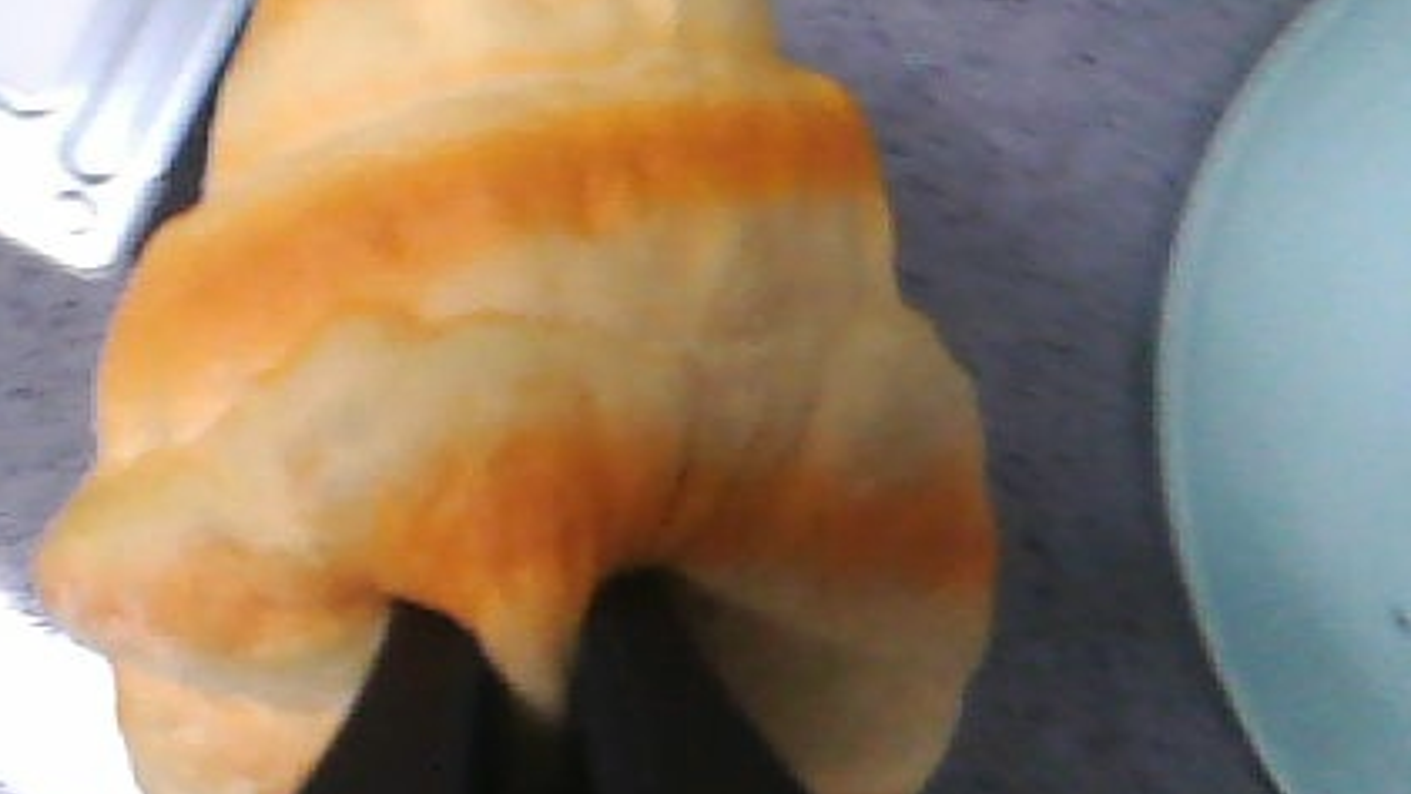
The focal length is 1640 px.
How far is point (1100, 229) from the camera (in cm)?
30.8
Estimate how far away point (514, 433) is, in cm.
10.9
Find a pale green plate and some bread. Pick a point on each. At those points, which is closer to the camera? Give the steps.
Pale green plate: at (1379, 340), depth ≈ 30.4 cm
Bread: at (521, 306), depth ≈ 11.4 cm
Comparison: 11.4 < 30.4
Answer: bread
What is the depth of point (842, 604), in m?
0.119
